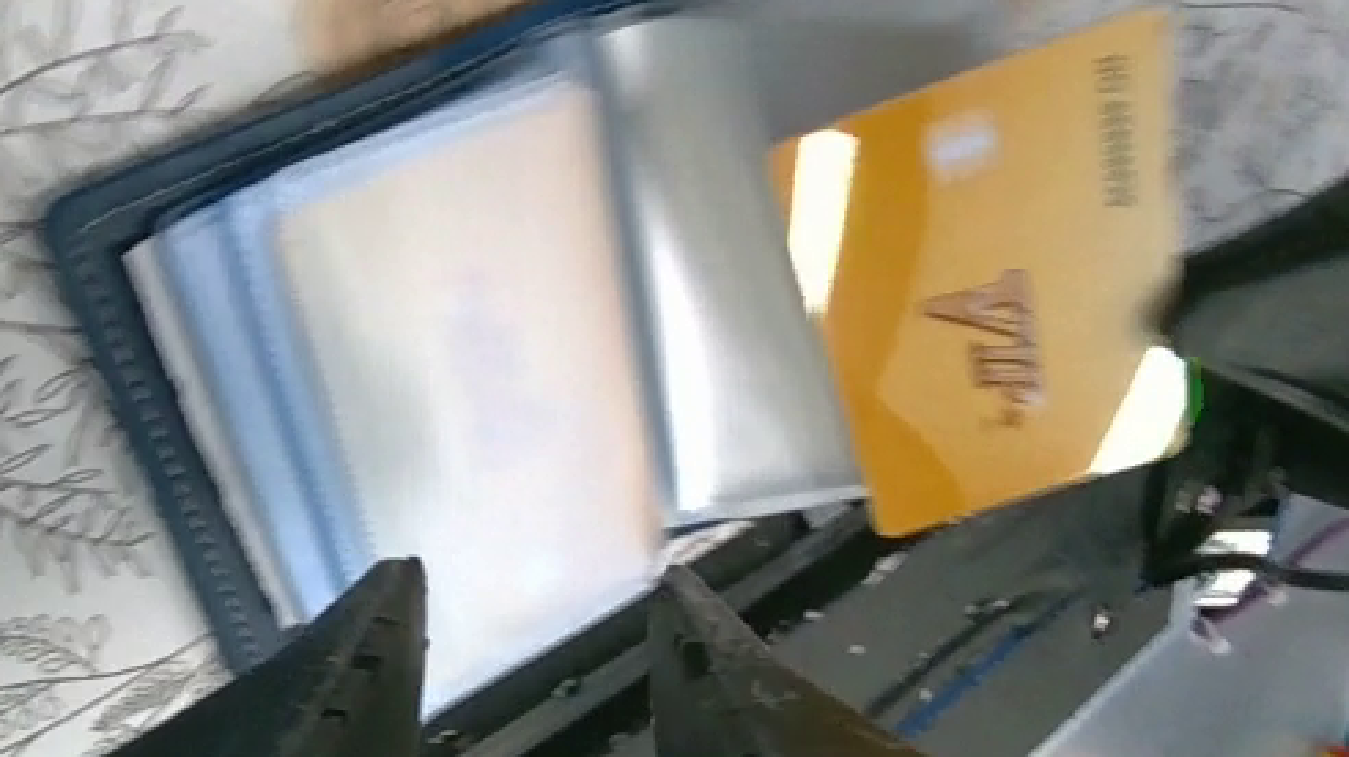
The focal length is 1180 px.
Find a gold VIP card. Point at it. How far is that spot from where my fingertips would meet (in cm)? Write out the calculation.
Where the fingertips would meet: pixel (531, 584), depth ~ 14.9 cm
Gold VIP card: pixel (982, 215), depth ~ 17.0 cm
Forward = object depth - fingertip depth = 17.0 - 14.9 = 2.1 cm
Right of the fingertips ~ 6.5 cm
Down from the fingertips ~ -5.0 cm
Total distance = sqrt(forward**2 + right**2 + down**2) = sqrt(2.1**2 + 6.5**2 + (-5.0)**2) = 8.5 cm
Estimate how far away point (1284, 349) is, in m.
0.18
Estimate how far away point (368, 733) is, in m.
0.10
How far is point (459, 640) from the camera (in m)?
0.19
